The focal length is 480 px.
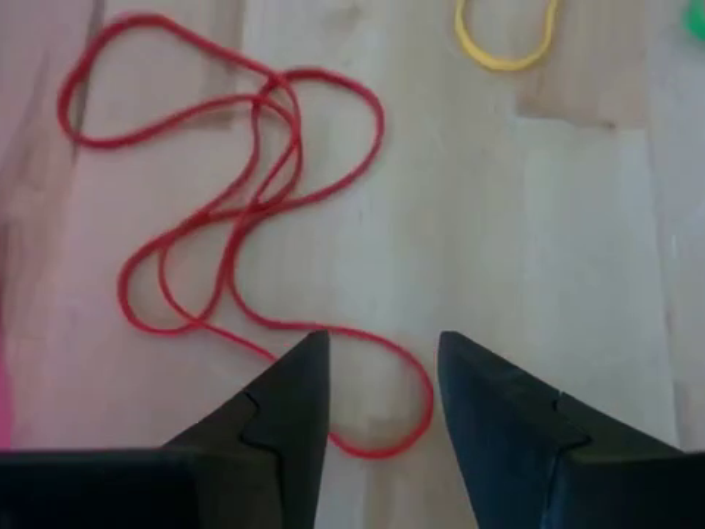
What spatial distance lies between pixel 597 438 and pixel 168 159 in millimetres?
127

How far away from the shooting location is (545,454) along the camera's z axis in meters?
0.06

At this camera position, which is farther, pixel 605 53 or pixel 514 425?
pixel 605 53

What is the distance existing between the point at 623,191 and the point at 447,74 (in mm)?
66

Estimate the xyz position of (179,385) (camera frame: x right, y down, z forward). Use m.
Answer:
(-0.046, 0.032, 0.124)

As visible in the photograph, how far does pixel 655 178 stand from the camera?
0.15 meters

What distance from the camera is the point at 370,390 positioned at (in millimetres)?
129

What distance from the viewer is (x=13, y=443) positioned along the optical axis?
0.385ft

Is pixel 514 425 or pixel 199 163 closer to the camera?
pixel 514 425

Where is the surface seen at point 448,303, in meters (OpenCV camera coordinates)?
(0.027, 0.011, 0.136)

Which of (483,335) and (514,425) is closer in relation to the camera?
(514,425)

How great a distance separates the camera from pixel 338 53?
151 mm

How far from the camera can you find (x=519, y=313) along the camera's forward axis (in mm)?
137

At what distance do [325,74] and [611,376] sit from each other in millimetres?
123

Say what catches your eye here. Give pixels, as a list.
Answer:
- red rubber band (237, 221)

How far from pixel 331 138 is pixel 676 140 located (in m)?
0.11

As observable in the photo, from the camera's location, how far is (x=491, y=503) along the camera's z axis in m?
0.08

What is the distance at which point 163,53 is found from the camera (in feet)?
0.48
